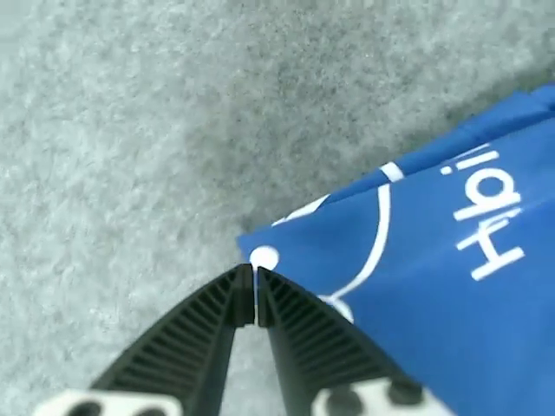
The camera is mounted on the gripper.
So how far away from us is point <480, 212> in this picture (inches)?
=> 5.6 in
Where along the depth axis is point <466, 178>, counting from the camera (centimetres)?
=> 14.2 cm
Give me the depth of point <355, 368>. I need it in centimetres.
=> 8.3 cm
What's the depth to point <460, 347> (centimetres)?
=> 15.0 cm
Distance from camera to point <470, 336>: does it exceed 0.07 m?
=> yes
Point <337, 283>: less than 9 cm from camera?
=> no
